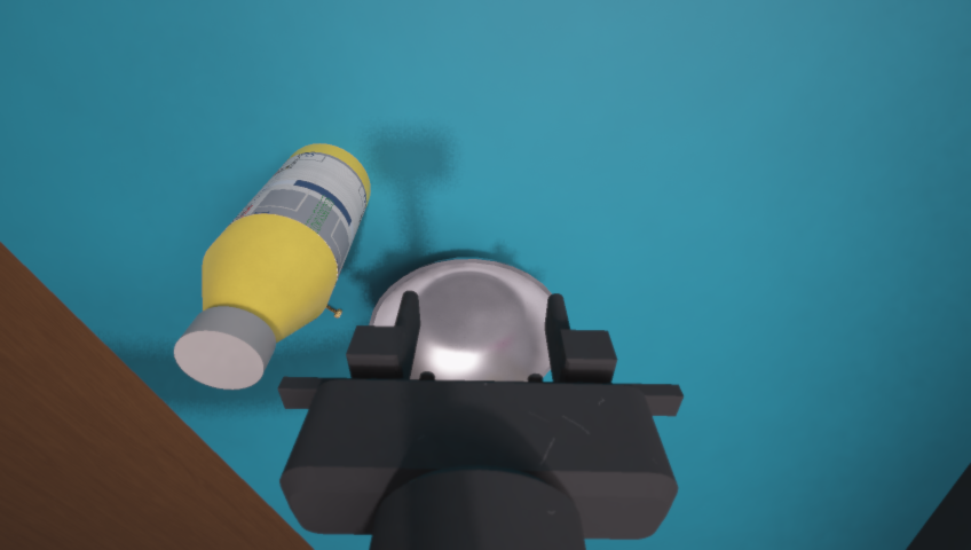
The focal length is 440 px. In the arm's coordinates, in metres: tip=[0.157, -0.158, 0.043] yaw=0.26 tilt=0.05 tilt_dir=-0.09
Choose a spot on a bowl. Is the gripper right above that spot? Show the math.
Bowl: pixel (474, 320)
Where the gripper would land: (476, 184)
Offset right in the picture ~ -0.001 m
Offset up in the picture ~ -0.114 m
Picture right, in the arm's axes = (cos(yaw), sin(yaw)) = (cos(0.26), sin(0.26)) = (0.966, 0.257)
Picture up, in the arm's axes = (-sin(yaw), cos(yaw)) = (-0.257, 0.966)
Move = offset right * picture right + offset up * picture up = -0.001 * (0.966, 0.257) + (-0.114) * (-0.257, 0.966) = (0.028, -0.110) m
New position = tip + move = (0.157, -0.158) + (0.028, -0.110) = (0.185, -0.268) m
Length of the move = sqrt(0.028**2 + (-0.110)**2) = 0.114 m
Lined up (within 0.02 m)? 0.114 >= 0.02, so no
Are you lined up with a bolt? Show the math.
Bolt: pixel (334, 311)
Where the gripper would land: (476, 184)
Offset right in the picture ~ -0.109 m
Offset up in the picture ~ -0.102 m
Picture right, in the arm's axes = (cos(yaw), sin(yaw)) = (cos(0.26), sin(0.26)) = (0.966, 0.257)
Picture up, in the arm's axes = (-sin(yaw), cos(yaw)) = (-0.257, 0.966)
Move = offset right * picture right + offset up * picture up = -0.109 * (0.966, 0.257) + (-0.102) * (-0.257, 0.966) = (-0.079, -0.127) m
New position = tip + move = (0.157, -0.158) + (-0.079, -0.127) = (0.078, -0.285) m
Length of the move = sqrt((-0.079)**2 + (-0.127)**2) = 0.150 m
Lined up (within 0.02 m)? 0.150 >= 0.02, so no
